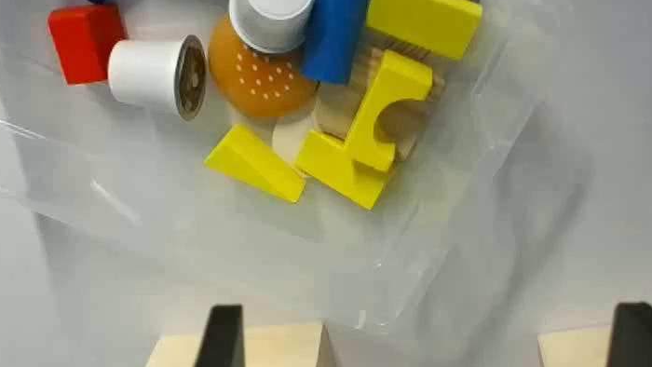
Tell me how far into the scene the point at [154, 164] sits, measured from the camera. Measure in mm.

Approx. 478 millimetres.

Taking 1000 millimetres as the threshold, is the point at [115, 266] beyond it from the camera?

No.

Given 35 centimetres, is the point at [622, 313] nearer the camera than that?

Yes.

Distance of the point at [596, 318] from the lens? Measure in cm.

Approx. 49.9 centimetres.

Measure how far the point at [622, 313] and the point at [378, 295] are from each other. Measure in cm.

Approx. 36.1 centimetres.

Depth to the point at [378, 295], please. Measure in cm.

Approx. 51.1 centimetres.

